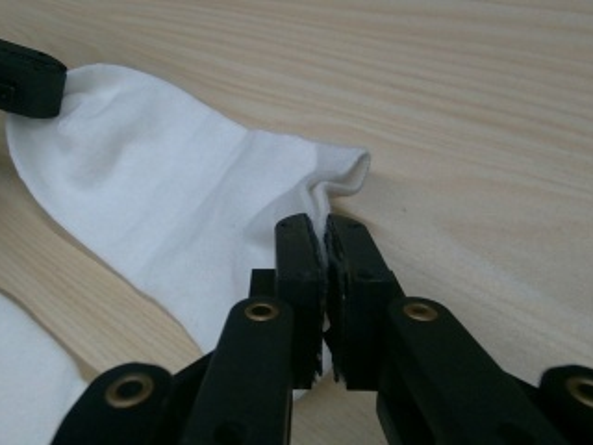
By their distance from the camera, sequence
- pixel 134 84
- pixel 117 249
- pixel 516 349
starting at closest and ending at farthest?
pixel 516 349, pixel 117 249, pixel 134 84

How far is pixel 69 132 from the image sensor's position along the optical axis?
17.8 cm

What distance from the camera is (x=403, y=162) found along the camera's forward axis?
0.534ft

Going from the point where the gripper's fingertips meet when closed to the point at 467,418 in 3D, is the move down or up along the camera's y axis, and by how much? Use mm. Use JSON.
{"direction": "down", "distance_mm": 17}

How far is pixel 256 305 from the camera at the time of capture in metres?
0.072

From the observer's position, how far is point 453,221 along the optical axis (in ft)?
0.483

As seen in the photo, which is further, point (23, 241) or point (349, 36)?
point (349, 36)

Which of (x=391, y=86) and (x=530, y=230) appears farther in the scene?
(x=391, y=86)

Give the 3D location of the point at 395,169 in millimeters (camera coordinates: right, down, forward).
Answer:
(39, -21, 162)

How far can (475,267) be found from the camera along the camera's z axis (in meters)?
0.138

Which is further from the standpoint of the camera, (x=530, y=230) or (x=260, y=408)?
(x=530, y=230)

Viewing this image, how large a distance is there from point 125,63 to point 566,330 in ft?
0.790

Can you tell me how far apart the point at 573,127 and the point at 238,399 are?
0.166 m

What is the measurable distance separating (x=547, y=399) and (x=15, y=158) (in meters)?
0.209

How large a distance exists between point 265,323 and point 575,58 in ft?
0.602

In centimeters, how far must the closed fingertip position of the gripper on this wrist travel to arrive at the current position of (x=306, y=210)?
1.1

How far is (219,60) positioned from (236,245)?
0.404 feet

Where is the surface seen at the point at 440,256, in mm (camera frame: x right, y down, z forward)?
(50, 12, 142)

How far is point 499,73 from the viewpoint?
6.94 inches

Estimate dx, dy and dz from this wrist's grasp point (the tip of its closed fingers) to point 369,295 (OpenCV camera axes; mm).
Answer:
(9, 7, -38)

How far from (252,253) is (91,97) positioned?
12.1 centimetres

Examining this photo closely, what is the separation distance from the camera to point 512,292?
0.434 feet

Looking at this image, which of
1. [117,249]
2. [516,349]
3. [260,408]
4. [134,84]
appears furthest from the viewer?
[134,84]

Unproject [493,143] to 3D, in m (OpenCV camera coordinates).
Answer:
(0.077, -0.031, 0.160)

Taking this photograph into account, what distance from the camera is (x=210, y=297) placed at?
132mm

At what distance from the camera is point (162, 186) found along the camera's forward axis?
0.173 meters

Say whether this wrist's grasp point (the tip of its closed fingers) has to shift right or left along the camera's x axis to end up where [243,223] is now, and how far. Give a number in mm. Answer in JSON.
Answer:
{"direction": "left", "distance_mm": 23}
